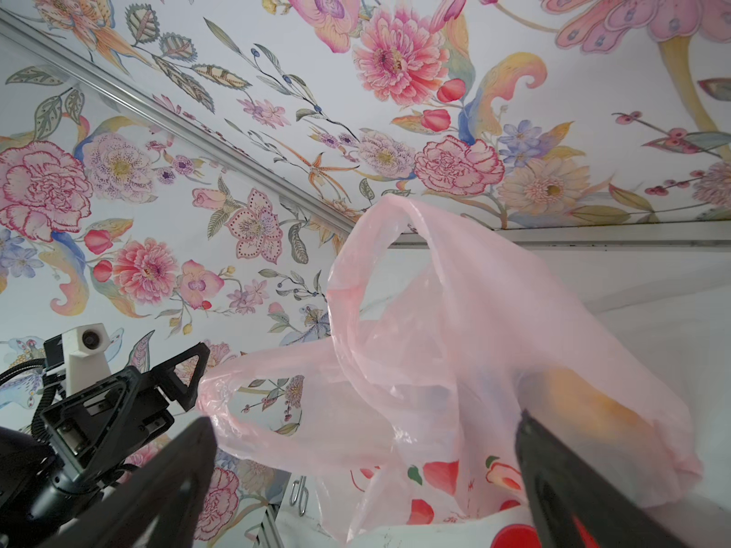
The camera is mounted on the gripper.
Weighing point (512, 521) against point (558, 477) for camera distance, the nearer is point (558, 477).
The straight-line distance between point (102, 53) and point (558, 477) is 78 centimetres.
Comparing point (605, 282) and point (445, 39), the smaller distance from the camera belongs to point (445, 39).
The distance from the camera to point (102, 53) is 52 centimetres.
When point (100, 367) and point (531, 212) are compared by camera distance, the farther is point (531, 212).
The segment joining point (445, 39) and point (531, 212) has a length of 30 centimetres.
